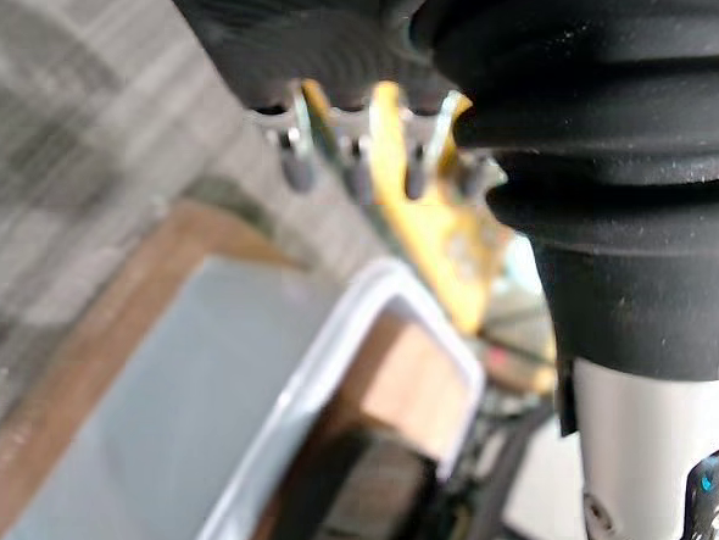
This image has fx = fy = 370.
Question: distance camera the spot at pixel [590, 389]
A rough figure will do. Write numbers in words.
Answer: Eight centimetres

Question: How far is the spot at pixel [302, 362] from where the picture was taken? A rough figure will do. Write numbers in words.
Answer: Thirty centimetres

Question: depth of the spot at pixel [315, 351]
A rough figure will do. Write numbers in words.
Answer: Thirty centimetres

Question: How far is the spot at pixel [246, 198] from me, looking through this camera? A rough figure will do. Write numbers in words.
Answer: Seventy centimetres

